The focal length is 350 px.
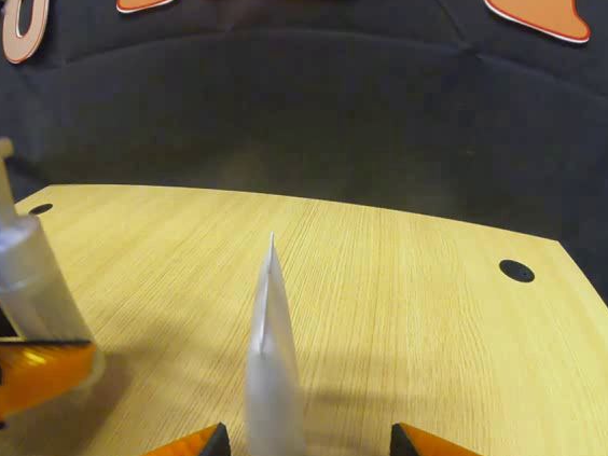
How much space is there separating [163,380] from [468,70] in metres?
0.513

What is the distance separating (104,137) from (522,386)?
2.443 feet

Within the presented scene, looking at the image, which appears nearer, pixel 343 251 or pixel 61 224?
pixel 343 251

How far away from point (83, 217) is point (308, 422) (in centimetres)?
53.1

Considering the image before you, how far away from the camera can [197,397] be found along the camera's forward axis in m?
0.223

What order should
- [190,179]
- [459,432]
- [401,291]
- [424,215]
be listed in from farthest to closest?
[190,179] > [424,215] > [401,291] > [459,432]

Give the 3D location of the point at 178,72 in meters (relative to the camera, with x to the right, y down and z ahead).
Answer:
(-0.186, -0.277, 0.453)

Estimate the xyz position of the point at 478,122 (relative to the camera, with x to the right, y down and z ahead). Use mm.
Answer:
(233, -174, 412)

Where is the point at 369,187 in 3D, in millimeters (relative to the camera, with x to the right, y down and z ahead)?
(100, -74, 529)

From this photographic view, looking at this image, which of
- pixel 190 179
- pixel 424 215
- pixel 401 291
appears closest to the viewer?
pixel 401 291

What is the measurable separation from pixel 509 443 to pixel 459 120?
0.428 metres

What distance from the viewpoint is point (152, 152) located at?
0.566m

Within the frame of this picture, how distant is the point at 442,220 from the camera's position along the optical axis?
522 millimetres

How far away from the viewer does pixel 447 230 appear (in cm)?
49.3

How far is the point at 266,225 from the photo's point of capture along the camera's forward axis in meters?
0.481

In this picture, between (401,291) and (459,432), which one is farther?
(401,291)

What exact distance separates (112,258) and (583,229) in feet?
2.377

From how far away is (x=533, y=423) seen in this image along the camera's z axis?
18.9 cm

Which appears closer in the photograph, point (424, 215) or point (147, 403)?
point (147, 403)

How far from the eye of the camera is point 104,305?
1.029 feet

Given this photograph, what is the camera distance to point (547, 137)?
387mm

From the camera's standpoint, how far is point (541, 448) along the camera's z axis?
163mm

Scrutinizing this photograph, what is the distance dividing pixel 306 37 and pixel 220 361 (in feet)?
1.442
